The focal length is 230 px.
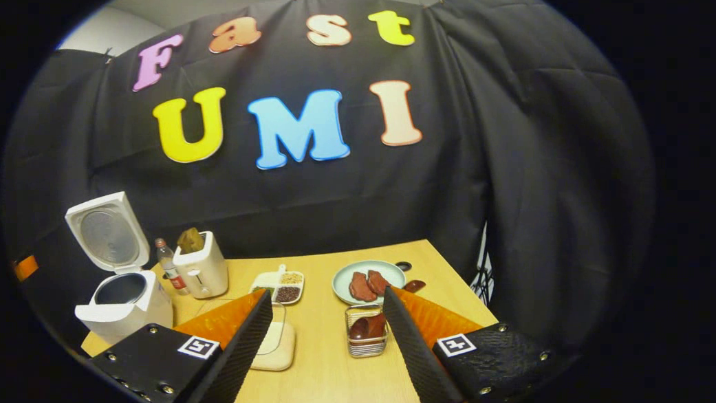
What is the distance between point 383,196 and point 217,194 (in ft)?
2.04

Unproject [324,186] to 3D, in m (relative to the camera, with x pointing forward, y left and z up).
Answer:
(0.788, 0.118, 0.060)

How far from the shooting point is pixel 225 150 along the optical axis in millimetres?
670

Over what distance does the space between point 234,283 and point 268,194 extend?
1.233ft

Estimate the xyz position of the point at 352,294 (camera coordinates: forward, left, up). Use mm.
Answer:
(503, 7, -260)

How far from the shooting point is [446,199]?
822 mm

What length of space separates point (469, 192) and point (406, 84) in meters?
0.54

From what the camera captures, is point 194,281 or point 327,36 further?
point 327,36

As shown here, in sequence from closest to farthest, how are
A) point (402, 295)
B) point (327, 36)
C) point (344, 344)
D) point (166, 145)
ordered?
1. point (402, 295)
2. point (344, 344)
3. point (166, 145)
4. point (327, 36)

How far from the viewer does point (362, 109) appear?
2.475ft

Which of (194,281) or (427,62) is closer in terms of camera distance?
(194,281)

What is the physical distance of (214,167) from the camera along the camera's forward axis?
26.38 inches

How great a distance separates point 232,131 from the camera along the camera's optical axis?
66.1 centimetres

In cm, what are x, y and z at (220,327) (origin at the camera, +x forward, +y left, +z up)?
(7.8, 6.7, -7.4)

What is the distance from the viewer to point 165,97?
0.53 m

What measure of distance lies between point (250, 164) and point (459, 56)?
1.00 m

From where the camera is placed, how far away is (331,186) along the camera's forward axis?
2.600 ft

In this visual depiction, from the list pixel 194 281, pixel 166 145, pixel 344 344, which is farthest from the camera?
pixel 166 145

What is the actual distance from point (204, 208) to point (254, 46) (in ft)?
2.52

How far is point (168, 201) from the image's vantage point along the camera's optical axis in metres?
0.63

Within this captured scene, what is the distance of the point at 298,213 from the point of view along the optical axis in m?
0.79

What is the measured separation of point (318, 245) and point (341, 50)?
890mm

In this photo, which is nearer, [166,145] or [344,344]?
[344,344]
